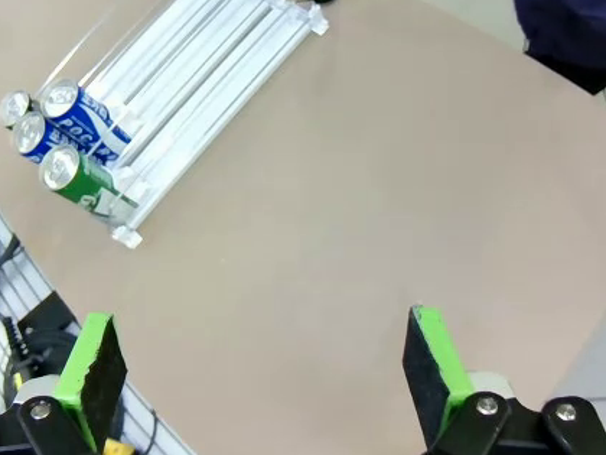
Input: What gripper opening do I need for the green can near <77, 178>?
Output: Roughly 2.0 inches
Input: Work out how far the green can near <77, 178> is from the camera's viewpoint.
Output: Roughly 20.6 inches
